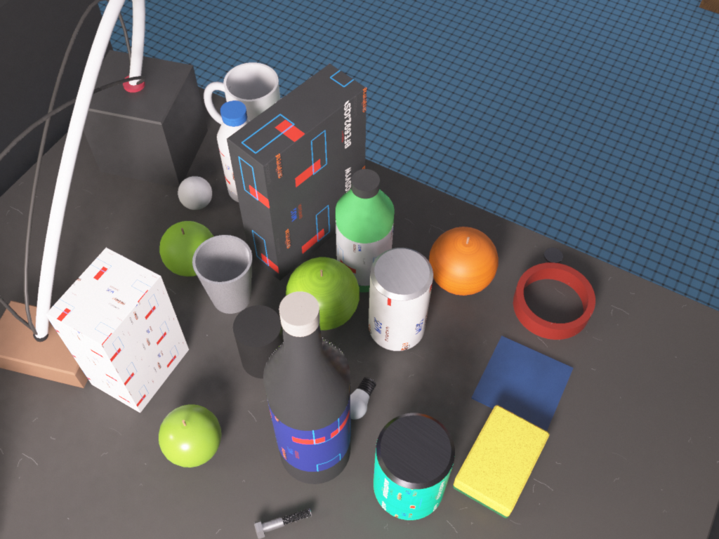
(1) Give me the range from the camera to the surface at (313, 426). (Unit: m)
Solution: 0.69 meters from the camera.
(2) closer to camera: the surface at (382, 439) or the bulb at (361, 398)?
Solution: That would be the surface at (382, 439).
(3) Distance of the can at (399, 298) from the lens in m?
Solution: About 0.81 meters.
(4) What's the distance from my viewpoint to the cylinder at (257, 337) in m?
Solution: About 0.83 meters from the camera.
(5) I'd like to know which is nearer the camera: the surface at (470, 294) or the surface at (70, 161).
Solution: The surface at (70, 161) is closest.
(6) Tell me the distance from the viewpoint to the bottle at (363, 225). (Unit: m)
Solution: It's about 0.85 meters away.
(7) Is the separation between the surface at (654, 516) and the camera under 2 meters?
Solution: Yes
